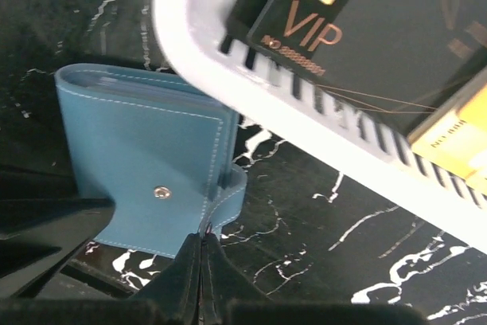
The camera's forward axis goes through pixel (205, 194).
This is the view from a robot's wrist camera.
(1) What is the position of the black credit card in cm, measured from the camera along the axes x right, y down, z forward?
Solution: 5.6, -5.0, 11.2
